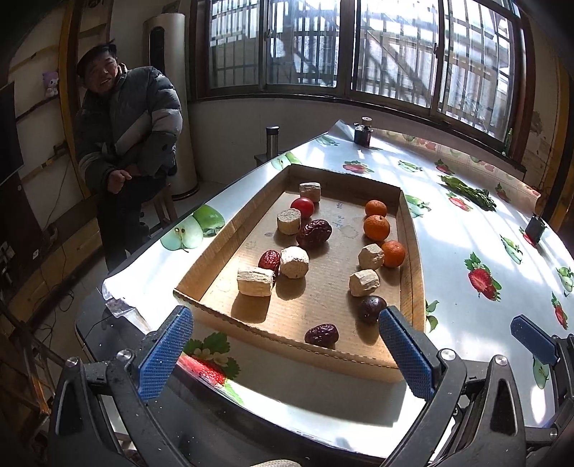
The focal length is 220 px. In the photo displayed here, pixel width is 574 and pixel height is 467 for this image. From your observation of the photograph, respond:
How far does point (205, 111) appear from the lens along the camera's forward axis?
5.163ft

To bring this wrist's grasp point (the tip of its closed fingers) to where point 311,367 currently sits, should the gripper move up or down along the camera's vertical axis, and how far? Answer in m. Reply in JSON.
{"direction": "down", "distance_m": 0.064}

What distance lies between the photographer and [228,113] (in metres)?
1.511

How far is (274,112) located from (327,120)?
39.0 centimetres

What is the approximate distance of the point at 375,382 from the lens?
0.142 meters

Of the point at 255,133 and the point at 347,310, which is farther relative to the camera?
the point at 255,133

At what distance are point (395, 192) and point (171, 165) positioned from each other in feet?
3.401

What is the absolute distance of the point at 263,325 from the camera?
0.600 ft

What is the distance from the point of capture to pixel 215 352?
0.160 metres

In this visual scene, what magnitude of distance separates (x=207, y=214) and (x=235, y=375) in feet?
0.683

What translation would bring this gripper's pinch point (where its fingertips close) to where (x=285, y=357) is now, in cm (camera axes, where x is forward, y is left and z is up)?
(2.9, 0.1, -5.8)

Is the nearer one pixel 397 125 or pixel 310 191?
pixel 310 191

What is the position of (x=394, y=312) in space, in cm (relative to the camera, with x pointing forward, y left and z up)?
(9.4, -5.3, -3.4)

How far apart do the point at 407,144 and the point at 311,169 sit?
1.686 ft

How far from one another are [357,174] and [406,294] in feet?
1.062

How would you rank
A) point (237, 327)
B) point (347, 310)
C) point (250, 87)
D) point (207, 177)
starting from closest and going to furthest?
1. point (237, 327)
2. point (347, 310)
3. point (250, 87)
4. point (207, 177)

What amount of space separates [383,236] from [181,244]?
249 millimetres

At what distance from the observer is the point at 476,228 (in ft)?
1.035

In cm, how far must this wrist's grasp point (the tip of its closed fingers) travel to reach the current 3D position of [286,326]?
6.5

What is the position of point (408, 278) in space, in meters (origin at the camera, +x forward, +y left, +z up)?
(0.209, -0.130, -0.039)

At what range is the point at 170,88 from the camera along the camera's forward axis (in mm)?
686

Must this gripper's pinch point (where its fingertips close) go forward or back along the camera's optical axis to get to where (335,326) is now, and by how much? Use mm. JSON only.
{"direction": "forward", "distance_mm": 52}

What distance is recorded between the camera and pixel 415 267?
20.1 cm

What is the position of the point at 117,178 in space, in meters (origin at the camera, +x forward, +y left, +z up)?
(0.620, 0.629, 0.238)

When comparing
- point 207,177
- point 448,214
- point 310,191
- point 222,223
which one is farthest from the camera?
point 207,177

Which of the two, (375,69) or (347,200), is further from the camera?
(375,69)

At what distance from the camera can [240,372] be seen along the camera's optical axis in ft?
0.489
